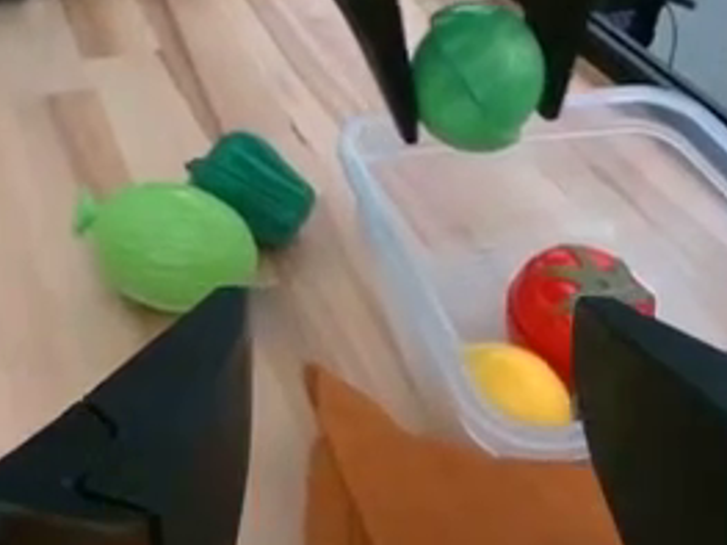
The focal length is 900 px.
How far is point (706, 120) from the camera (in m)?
0.390
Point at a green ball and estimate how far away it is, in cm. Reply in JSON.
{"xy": [476, 62], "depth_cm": 29.7}
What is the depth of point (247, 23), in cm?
56.8
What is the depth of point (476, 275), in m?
0.401
